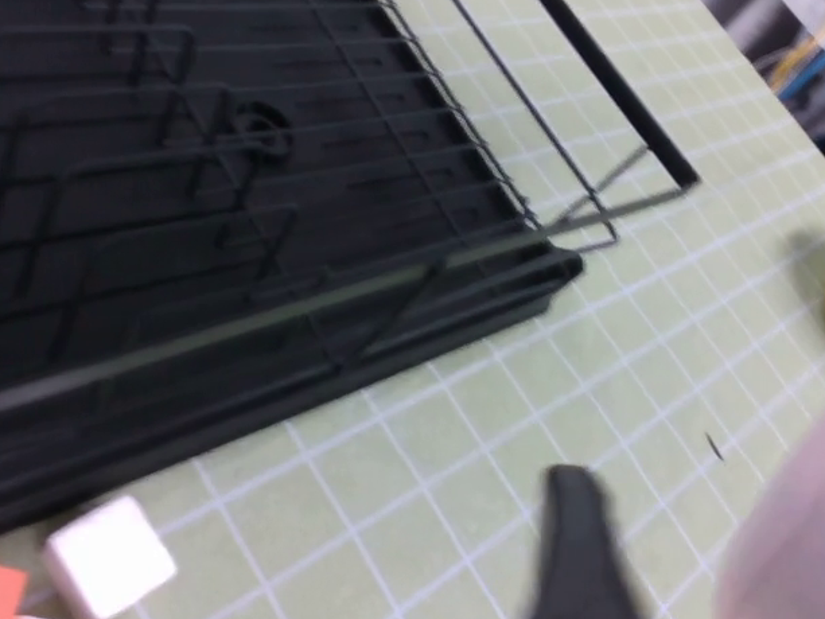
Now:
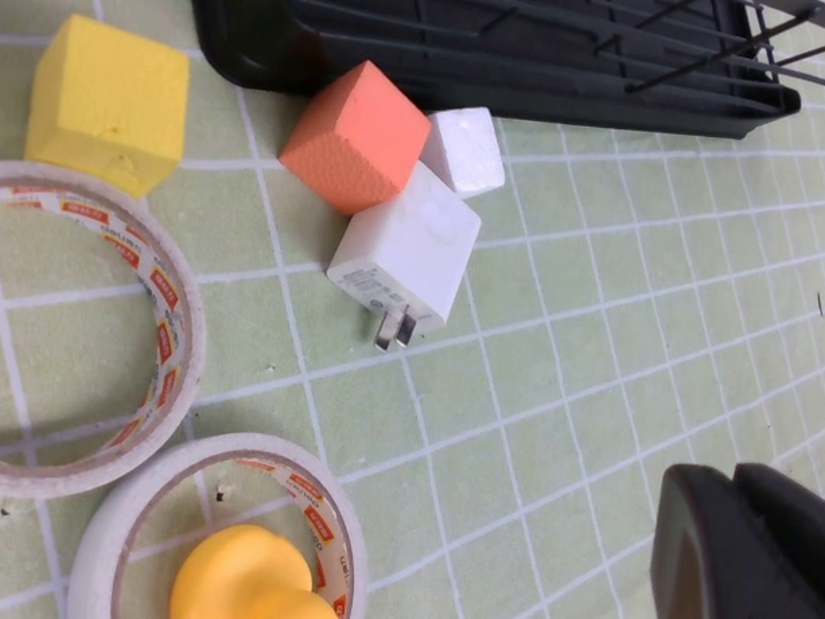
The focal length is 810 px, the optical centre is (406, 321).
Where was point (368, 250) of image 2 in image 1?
out of view
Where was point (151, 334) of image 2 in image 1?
out of view
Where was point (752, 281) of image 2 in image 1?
[609, 468]
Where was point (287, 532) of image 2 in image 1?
out of view
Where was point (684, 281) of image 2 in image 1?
[510, 519]
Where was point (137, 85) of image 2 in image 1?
out of view
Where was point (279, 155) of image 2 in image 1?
out of view
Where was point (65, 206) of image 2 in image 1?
out of view
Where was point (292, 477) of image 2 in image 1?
out of view
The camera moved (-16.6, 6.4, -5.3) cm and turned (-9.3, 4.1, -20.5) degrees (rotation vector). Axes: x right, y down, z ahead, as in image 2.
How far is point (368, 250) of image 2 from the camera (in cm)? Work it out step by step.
Match in image 1: out of view, so can't triangulate
Depth by eye ≈ 29.3 cm
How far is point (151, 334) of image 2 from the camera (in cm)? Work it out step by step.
Match in image 1: out of view, so can't triangulate
Depth by eye ≈ 25.9 cm
